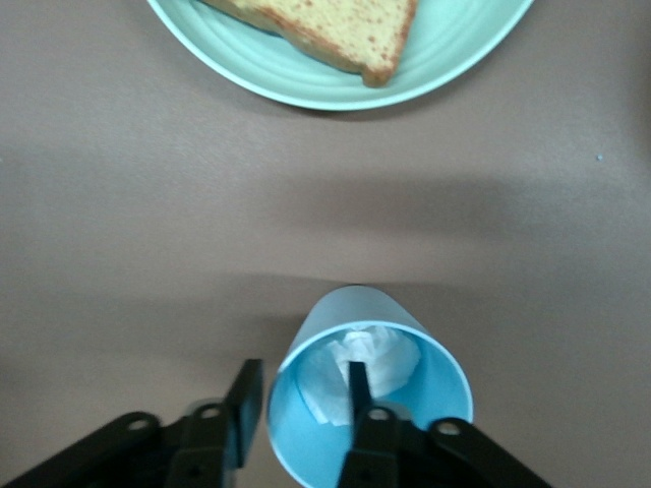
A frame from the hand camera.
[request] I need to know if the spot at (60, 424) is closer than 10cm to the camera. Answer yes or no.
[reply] no
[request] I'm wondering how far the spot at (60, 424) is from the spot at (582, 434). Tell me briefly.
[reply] ~32.0cm
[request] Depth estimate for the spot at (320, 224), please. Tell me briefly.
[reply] It's roughly 21.6cm from the lens.
